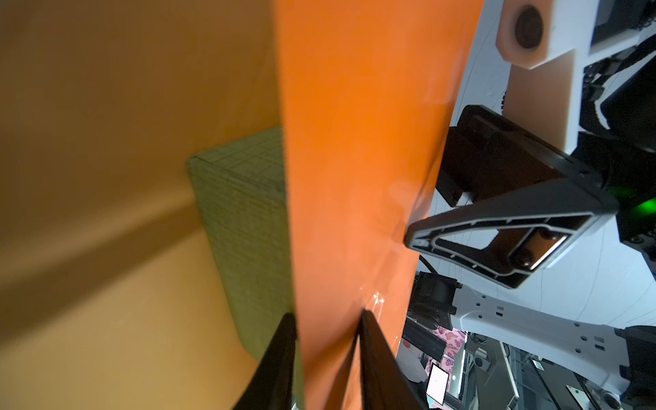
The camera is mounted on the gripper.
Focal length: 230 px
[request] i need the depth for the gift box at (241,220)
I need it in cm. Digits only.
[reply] 8.4
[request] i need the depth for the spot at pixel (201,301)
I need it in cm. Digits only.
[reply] 11.3
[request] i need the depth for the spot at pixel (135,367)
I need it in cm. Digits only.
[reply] 9.5
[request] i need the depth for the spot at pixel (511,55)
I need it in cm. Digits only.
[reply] 12.5
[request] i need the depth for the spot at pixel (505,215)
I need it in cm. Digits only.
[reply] 12.4
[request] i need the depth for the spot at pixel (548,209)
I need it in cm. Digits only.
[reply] 11.8
